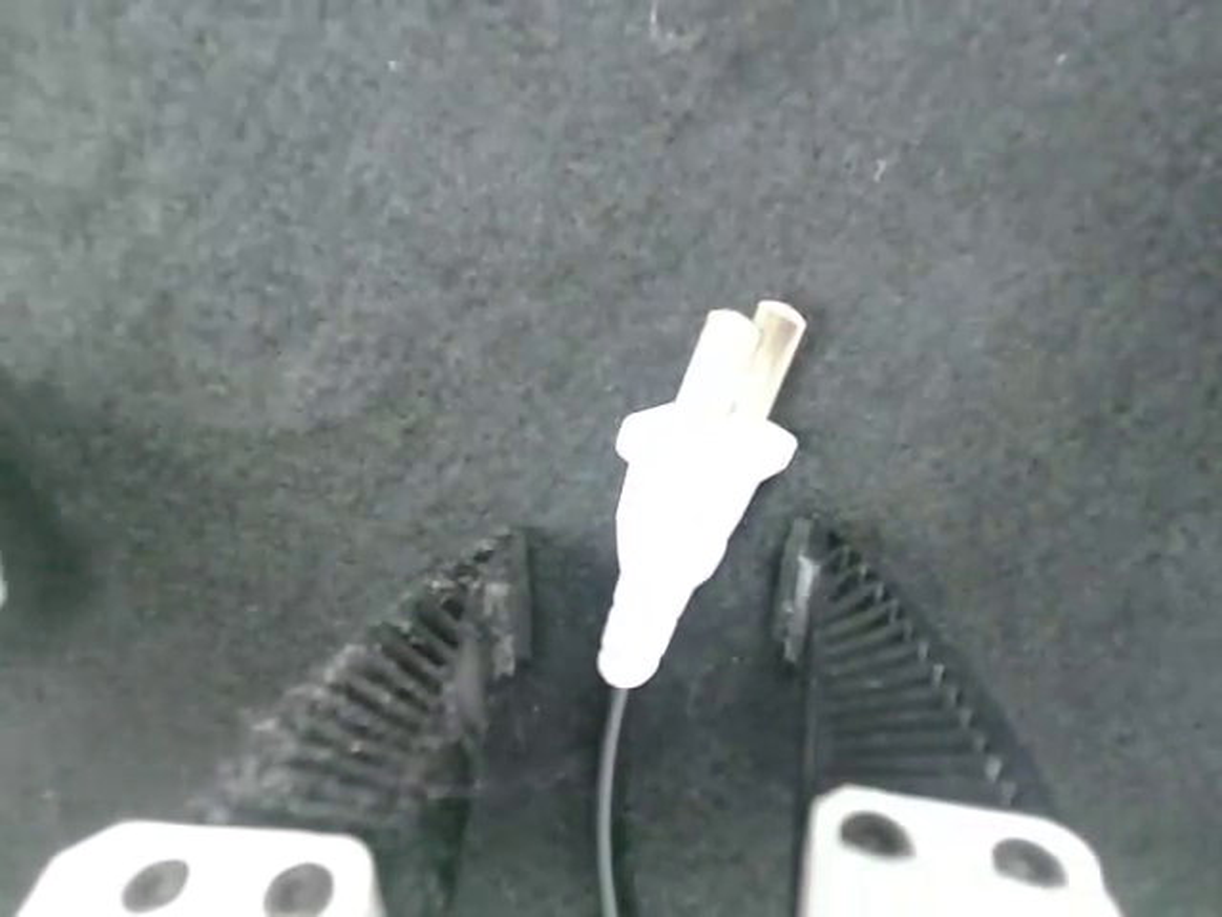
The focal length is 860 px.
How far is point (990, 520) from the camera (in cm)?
12.1
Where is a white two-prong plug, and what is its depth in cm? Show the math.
Pixel: (705, 478)
Opposite edges: (616, 441), (739, 521)
Apparent size = √((739 − 616)² + (521 − 441)²) = 147 px
Real size ≈ 1.9 cm
Distance = focal length × real size ÷ apparent size = 860 × 1.9 ÷ 147 = 11.1 cm
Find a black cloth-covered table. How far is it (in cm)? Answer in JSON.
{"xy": [993, 193], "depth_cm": 10.7}
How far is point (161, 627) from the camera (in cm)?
12.4
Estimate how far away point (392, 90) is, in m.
0.103
